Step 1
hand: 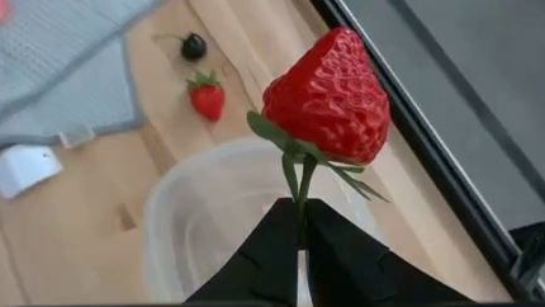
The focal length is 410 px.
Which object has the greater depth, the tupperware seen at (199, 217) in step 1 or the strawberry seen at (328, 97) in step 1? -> The tupperware.
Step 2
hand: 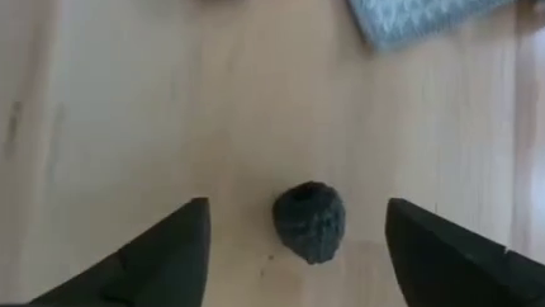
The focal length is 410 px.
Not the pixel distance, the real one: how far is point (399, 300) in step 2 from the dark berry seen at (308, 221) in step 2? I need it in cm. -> About 6.0 cm.
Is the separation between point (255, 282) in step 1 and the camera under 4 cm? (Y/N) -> N.
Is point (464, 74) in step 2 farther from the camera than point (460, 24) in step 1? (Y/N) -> N.
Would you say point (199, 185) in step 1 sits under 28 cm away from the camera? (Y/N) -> N.
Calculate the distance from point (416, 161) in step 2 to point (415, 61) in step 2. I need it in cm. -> About 4.1 cm.
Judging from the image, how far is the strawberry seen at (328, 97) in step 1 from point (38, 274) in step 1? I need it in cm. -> About 28.8 cm.
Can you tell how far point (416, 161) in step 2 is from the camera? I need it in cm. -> About 16.9 cm.
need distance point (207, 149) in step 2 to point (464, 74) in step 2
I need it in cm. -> About 11.3 cm.
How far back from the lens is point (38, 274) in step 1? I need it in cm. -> About 30.7 cm.
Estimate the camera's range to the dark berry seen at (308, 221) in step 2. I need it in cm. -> About 13.5 cm.
